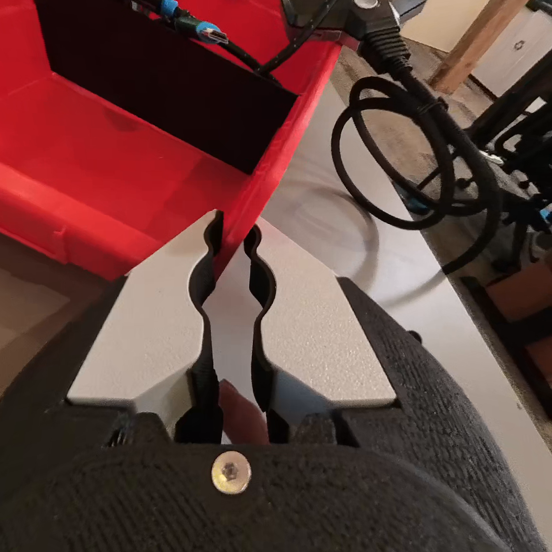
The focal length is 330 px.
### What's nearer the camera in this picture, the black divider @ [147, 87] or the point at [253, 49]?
The black divider @ [147, 87] sits closer.

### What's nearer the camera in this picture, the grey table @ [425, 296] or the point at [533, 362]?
The grey table @ [425, 296] sits closer.

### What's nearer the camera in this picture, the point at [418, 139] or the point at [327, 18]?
The point at [327, 18] sits closer.

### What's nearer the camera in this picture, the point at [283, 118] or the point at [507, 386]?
The point at [283, 118] sits closer.

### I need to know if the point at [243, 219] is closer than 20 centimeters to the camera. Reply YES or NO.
YES

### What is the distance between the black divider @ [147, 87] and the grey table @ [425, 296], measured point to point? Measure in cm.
Close to 25.5 centimeters.

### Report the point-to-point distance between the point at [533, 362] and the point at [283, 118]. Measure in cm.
My estimate is 154.0 centimeters.

